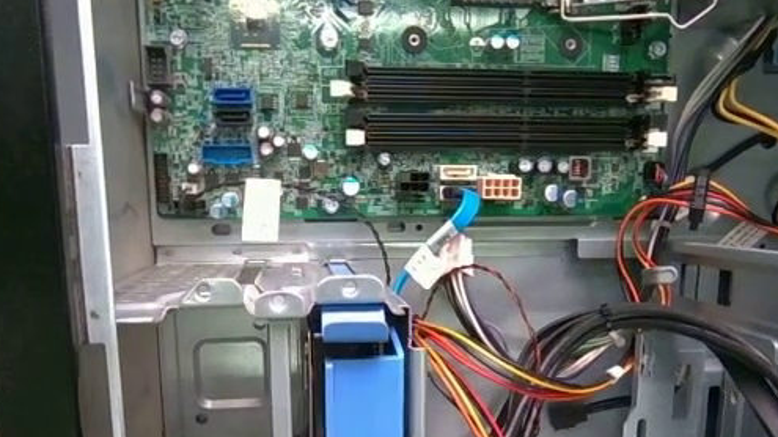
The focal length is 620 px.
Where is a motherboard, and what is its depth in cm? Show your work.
Position in the image: (376, 66)
Edge pixels: (145, 72), (664, 72)
Span in the image = 664 - 145 = 519 px
True span ≈ 24.1 cm
Distance from the camera = focal length × true span / span in the image = 620 × 24.1 / 519 = 28.8 cm
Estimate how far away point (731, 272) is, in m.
0.27
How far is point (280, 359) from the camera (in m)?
0.16
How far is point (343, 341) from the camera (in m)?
0.16
